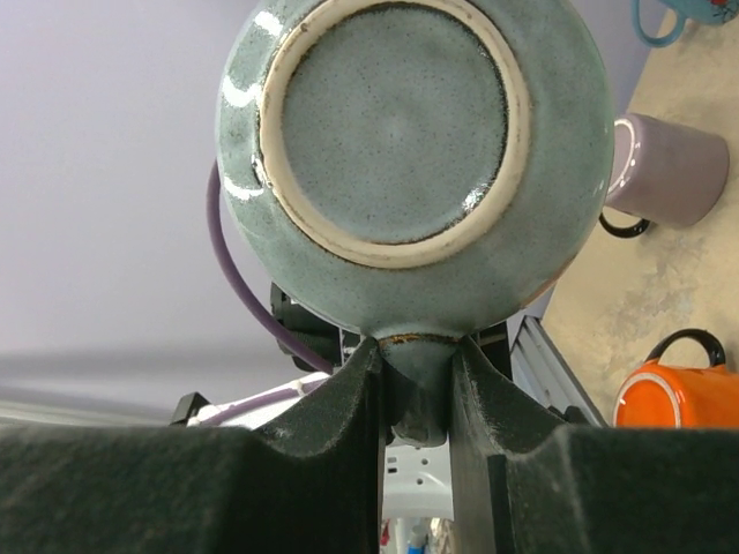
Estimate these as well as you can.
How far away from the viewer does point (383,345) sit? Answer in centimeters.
12.0 centimeters
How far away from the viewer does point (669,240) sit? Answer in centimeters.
45.0 centimeters
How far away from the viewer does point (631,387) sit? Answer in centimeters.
34.2 centimeters
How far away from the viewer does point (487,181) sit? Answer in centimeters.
9.3 centimeters
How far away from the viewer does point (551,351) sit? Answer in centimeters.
62.7 centimeters
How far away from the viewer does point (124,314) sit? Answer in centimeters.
71.1 centimeters
